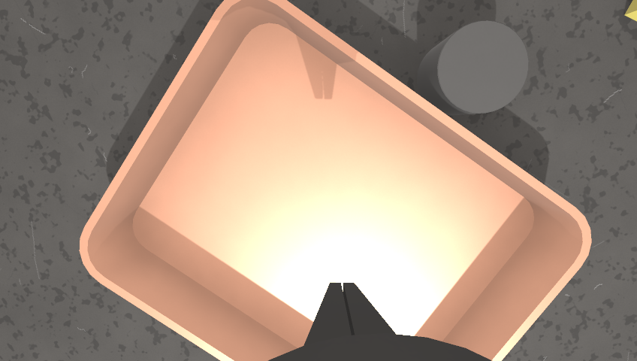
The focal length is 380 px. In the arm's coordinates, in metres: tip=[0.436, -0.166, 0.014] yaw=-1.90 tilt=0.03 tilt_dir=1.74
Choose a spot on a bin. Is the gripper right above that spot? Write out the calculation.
Bin: at (321, 201)
Going straight down, the gripper lands at: (337, 222)
Error right in the picture ≈ -0.011 m
Error up in the picture ≈ 0.013 m
Picture right, in the arm's axes = (cos(yaw), sin(yaw)) = (cos(-1.90), sin(-1.90)) = (-0.323, -0.946)
Picture up, in the arm's axes = (-sin(yaw), cos(yaw)) = (0.946, -0.323)
Move = error right * picture right + error up * picture up = -0.011 * (-0.323, -0.946) + 0.013 * (0.946, -0.323) = (0.016, 0.006) m
Target = tip + move = (0.436, -0.166) + (0.016, 0.006) = (0.452, -0.160) m
Distance to move = sqrt(0.016^2 + 0.006^2) = 0.017 m
Lined up (within 0.02 m)? 0.017 < 0.02, so yes
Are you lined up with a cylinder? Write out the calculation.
Cylinder: at (474, 69)
Going straight down, the gripper lands at: (337, 222)
Error right in the picture ≈ 0.065 m
Error up in the picture ≈ 0.091 m
Picture right, in the arm's axes = (cos(yaw), sin(yaw)) = (cos(-1.90), sin(-1.90)) = (-0.323, -0.946)
Picture up, in the arm's axes = (-sin(yaw), cos(yaw)) = (0.946, -0.323)
Move = error right * picture right + error up * picture up = 0.065 * (-0.323, -0.946) + 0.091 * (0.946, -0.323) = (0.065, -0.091) m
Target = tip + move = (0.436, -0.166) + (0.065, -0.091) = (0.501, -0.257) m
Distance to move = sqrt(0.065^2 + (-0.091)^2) = 0.112 m
Lined up (within 0.02 m)? 0.112 >= 0.02, so no
